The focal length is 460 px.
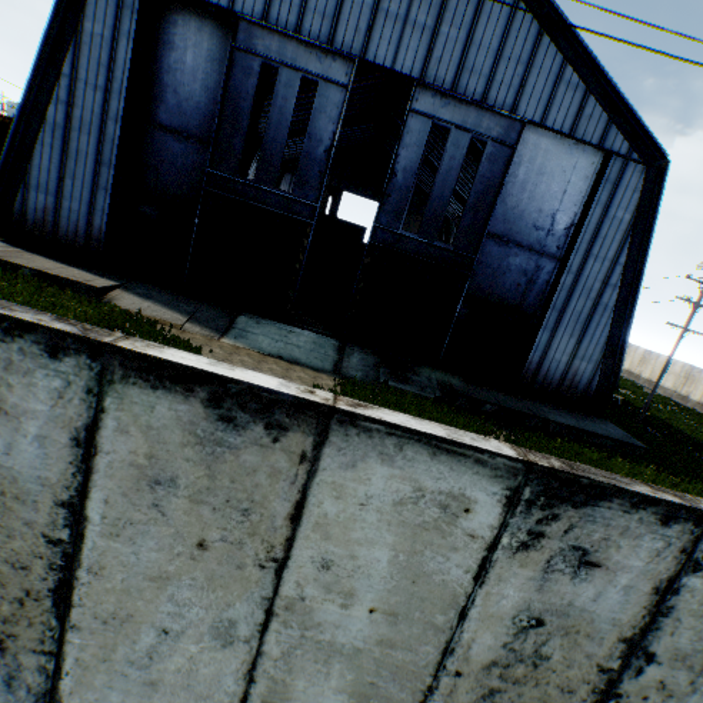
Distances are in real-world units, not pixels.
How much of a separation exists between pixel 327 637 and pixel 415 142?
18.8 m

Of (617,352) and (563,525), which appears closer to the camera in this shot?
(563,525)

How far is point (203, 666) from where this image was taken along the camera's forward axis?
2966 millimetres

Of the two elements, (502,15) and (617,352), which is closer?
(502,15)

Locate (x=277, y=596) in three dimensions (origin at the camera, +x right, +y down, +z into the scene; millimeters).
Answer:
(-463, 1570, 2840)

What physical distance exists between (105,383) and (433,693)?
9.68 ft

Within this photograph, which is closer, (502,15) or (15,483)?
(15,483)

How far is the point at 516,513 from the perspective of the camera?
270cm

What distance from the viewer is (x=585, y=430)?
58.0ft

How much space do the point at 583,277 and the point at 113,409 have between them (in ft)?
68.9

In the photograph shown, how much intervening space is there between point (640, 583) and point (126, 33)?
22.6 meters

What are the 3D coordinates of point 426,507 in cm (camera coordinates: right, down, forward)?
(46, 95, 270)

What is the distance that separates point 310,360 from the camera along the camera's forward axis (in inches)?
695

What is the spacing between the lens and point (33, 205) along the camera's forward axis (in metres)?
19.4

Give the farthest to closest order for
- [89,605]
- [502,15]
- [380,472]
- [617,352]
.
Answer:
1. [617,352]
2. [502,15]
3. [89,605]
4. [380,472]

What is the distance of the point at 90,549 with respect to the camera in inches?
109

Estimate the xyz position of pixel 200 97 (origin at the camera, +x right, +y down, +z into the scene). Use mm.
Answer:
(-5891, -9918, 18937)

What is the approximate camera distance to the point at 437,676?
298 centimetres

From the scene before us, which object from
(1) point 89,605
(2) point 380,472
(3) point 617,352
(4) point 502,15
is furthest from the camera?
(3) point 617,352

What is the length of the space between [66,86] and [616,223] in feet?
73.9

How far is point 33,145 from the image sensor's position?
18798mm

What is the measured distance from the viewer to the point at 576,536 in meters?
2.73

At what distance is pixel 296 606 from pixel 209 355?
515 inches
